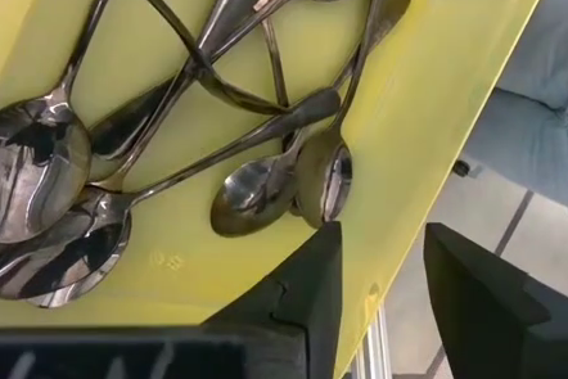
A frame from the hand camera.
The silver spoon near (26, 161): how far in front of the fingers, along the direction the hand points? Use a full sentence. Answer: The forward distance from the fingertips along the tool axis to the silver spoon near (26, 161) is 4.2 cm.
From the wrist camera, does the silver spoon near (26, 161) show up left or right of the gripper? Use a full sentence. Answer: Compared with the jaws, the silver spoon near (26, 161) is off to the left.
